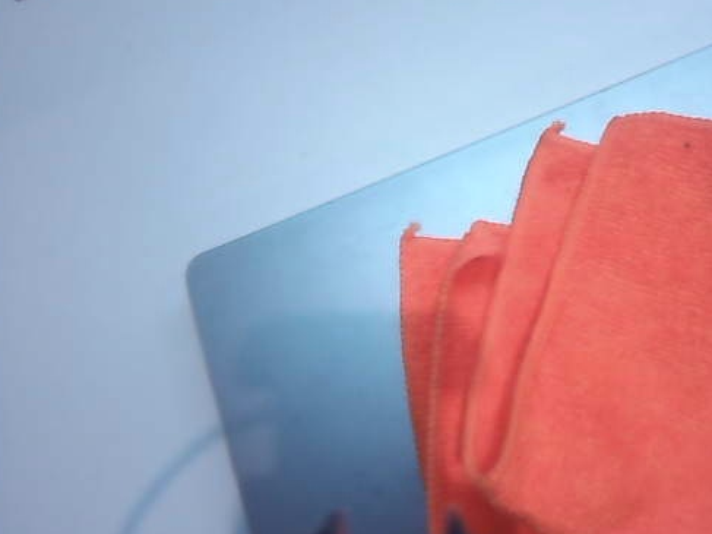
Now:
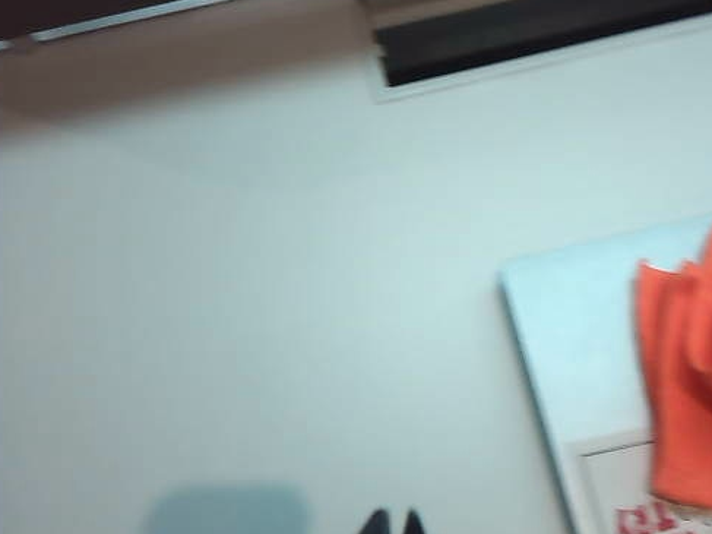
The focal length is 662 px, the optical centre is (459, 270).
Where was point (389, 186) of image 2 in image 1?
[37, 137]
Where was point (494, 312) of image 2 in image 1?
[202, 336]
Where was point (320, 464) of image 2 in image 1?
out of view
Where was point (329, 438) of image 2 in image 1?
out of view
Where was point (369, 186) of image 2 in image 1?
[6, 143]
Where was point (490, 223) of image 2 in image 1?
[194, 178]
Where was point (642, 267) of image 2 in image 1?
[409, 239]
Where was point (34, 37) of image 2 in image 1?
out of view
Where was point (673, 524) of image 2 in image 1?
out of view
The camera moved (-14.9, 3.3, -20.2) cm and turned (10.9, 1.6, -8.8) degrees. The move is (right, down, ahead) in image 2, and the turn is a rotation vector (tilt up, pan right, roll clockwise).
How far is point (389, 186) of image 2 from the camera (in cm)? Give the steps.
In image 1: (37, 137)
Lens distortion: small
With the camera's turn undone = (37, 137) rotated by (-10.9, -1.6, 8.8) degrees = (39, 200)
Disparity in x = 39 - 389 = -350 px
Pixels from centre = 39 - 459 = -420 px
Depth = (focal length * move right - pixels from centre * move ahead) / disparity = (662 * (-14.9) - (-420) * (-20.2)) / (-350) = (-9863.8 - 8484) / (-350) = -18347.8 / (-350) = 52.4 cm
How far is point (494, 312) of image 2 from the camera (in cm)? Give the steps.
In image 1: (202, 336)
Lens distortion: small
With the camera's turn undone = (202, 336) rotated by (-10.9, -1.6, 8.8) degrees = (154, 424)
Disparity in x = 154 - 494 = -340 px
Pixels from centre = 154 - 459 = -305 px
Depth = (focal length * move right - pixels from centre * move ahead) / disparity = (662 * (-14.9) - (-305) * (-20.2)) / (-340) = (-9863.8 - 6161) / (-340) = -16024.8 / (-340) = 47.1 cm
